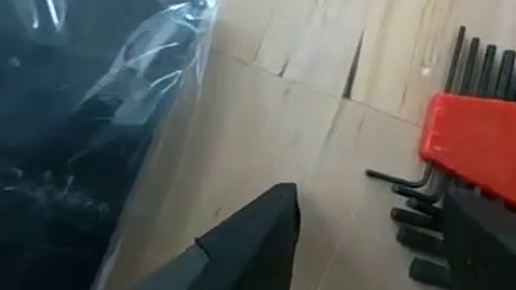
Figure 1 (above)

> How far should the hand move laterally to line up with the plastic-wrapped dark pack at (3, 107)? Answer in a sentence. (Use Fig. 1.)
The side-to-side move that centers the gripper on the plastic-wrapped dark pack at (3, 107) is 6.8 cm left.
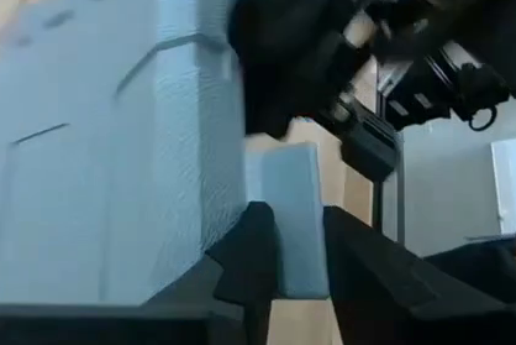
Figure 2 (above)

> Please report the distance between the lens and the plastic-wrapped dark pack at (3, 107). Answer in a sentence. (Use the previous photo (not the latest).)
The camera sees the plastic-wrapped dark pack at (3, 107) at a depth of 8.4 cm.
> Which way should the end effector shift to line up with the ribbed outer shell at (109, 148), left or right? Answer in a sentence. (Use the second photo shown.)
Aligning the TCP with the ribbed outer shell at (109, 148) requires a shift to the left.
